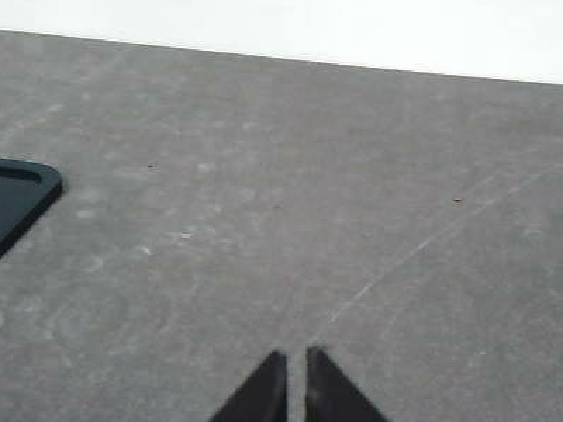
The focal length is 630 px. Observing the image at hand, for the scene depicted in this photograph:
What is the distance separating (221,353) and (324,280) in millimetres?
82

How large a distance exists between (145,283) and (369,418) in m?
0.271

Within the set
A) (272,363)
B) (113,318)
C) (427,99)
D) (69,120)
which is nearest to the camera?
(272,363)

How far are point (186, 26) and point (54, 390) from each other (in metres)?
0.509

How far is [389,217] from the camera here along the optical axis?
42.9cm

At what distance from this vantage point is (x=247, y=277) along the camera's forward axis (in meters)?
0.361

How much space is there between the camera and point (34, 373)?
0.951 ft

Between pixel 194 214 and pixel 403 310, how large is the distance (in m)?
0.151

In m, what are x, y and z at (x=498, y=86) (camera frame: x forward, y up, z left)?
(0.677, 0.133, -0.232)

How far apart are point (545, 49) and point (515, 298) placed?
404 mm

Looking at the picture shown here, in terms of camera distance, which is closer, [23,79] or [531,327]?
[531,327]

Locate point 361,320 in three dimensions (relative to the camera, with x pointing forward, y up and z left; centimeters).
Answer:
(33.4, -5.8, -4.2)

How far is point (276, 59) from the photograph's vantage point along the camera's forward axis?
0.710 m

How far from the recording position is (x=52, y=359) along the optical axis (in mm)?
298

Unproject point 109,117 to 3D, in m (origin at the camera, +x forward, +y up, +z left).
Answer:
(0.543, 0.079, 0.146)

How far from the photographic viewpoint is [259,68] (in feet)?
2.245

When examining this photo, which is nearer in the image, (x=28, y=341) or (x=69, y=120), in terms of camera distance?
(x=28, y=341)

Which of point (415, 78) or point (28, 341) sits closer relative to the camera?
point (28, 341)

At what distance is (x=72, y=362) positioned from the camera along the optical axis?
29.7 centimetres

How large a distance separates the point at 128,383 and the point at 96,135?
273mm

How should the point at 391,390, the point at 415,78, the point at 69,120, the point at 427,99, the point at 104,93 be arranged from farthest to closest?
the point at 415,78 > the point at 427,99 > the point at 104,93 > the point at 69,120 > the point at 391,390

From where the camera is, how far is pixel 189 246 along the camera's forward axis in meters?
0.384

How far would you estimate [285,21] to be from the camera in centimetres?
68.8
